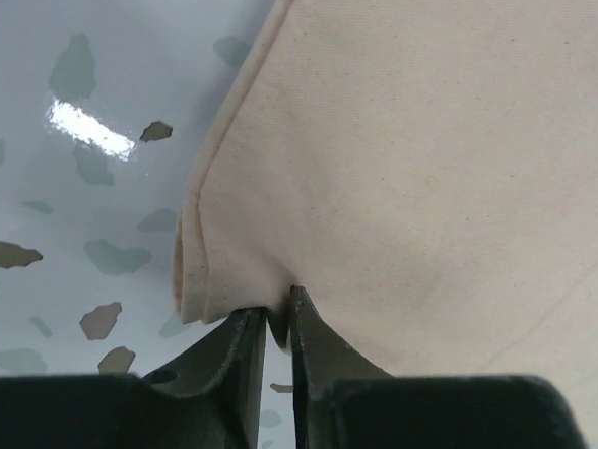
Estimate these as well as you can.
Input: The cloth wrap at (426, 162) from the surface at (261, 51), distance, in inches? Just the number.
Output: 2.7
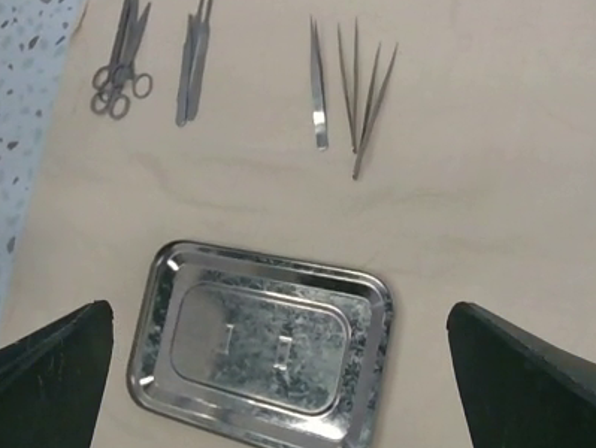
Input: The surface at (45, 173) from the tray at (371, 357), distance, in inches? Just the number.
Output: 17.0
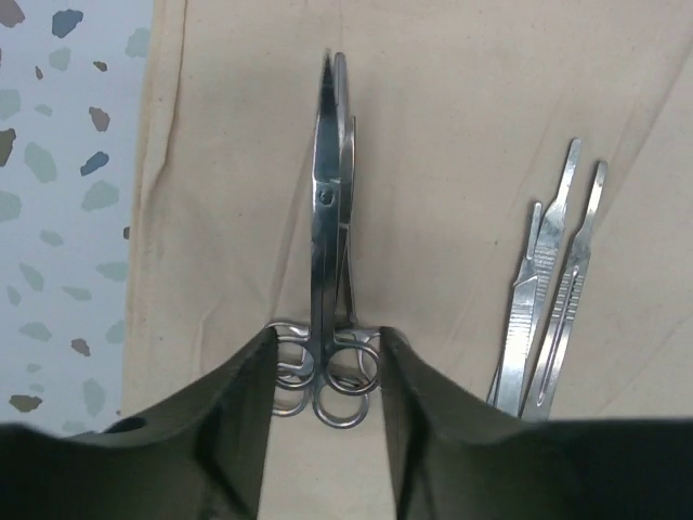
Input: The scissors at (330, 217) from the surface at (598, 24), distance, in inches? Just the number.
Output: 4.7
